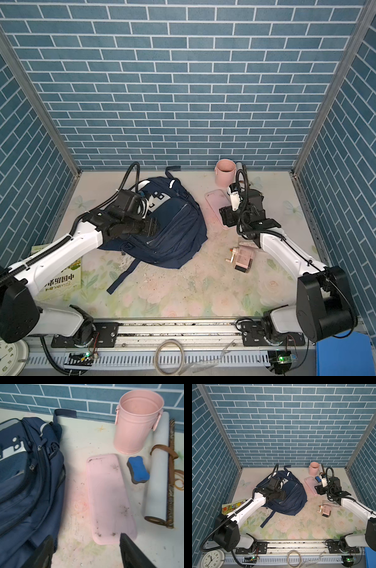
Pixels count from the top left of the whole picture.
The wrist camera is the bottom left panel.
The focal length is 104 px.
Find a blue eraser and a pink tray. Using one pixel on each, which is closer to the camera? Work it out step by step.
Blue eraser: pixel (138, 470), depth ≈ 26.9 cm
Pink tray: pixel (107, 498), depth ≈ 23.5 cm
Depths: 23.5 < 26.9
Answer: pink tray
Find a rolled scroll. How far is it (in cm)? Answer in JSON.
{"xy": [158, 479], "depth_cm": 24.1}
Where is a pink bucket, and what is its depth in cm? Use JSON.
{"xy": [137, 424], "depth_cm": 23.4}
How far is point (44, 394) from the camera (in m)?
0.429
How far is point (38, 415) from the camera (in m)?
0.473
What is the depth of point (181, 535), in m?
0.216
